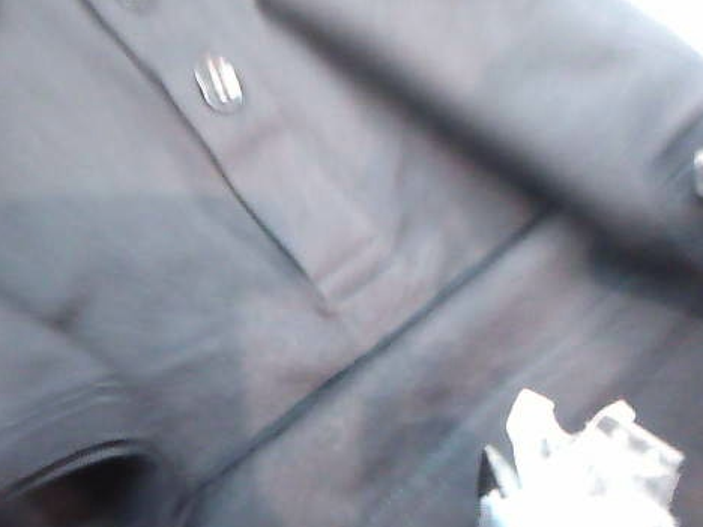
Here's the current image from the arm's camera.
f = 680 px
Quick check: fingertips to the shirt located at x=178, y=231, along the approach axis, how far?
8.7cm.
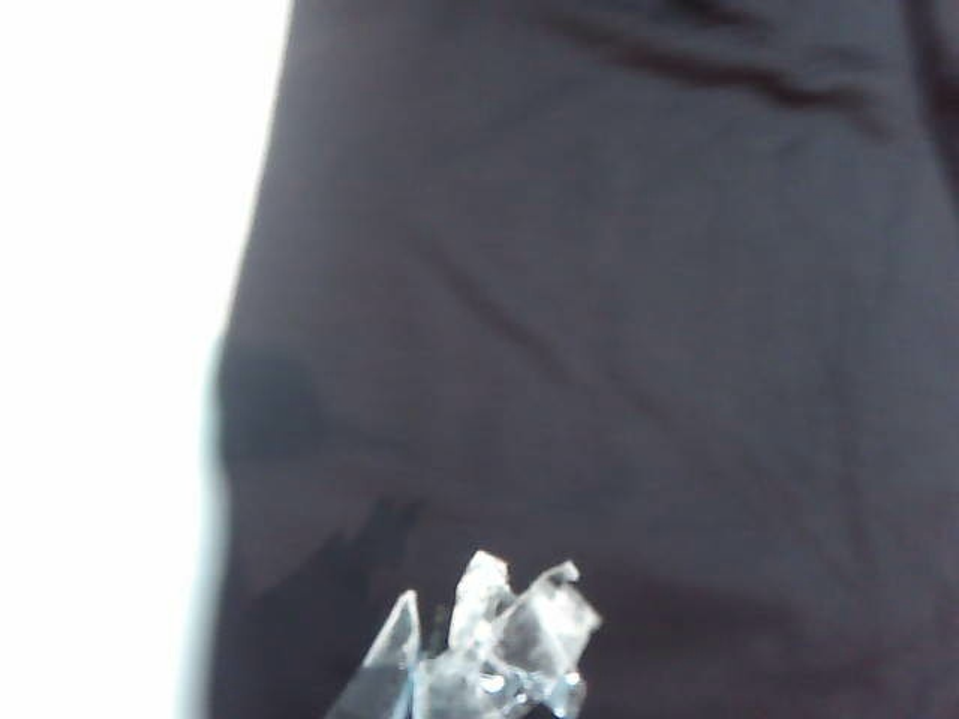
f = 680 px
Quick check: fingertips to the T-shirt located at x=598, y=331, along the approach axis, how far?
14.4cm.
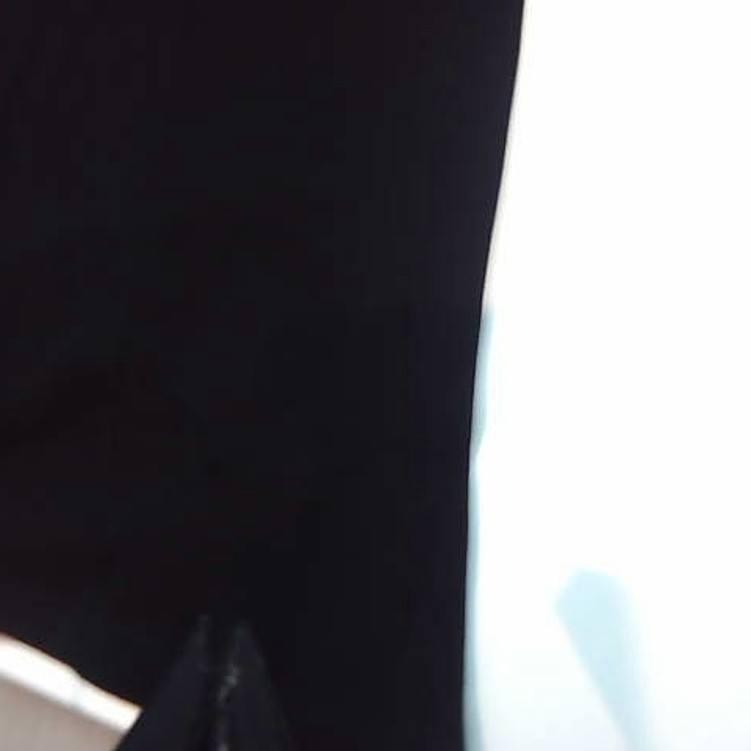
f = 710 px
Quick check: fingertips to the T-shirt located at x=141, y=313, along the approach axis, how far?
13.5cm.
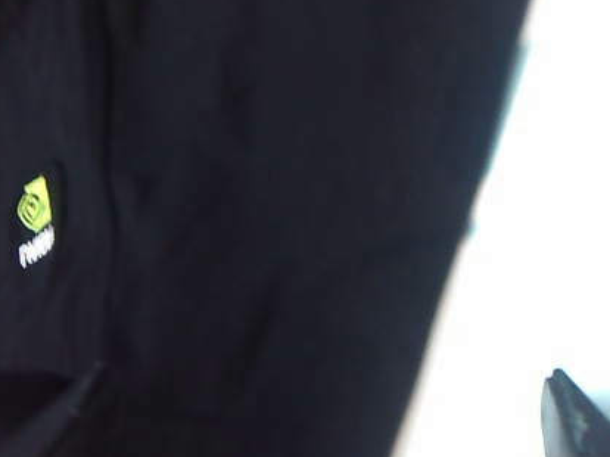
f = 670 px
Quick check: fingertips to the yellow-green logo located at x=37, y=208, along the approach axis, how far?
15.3cm.
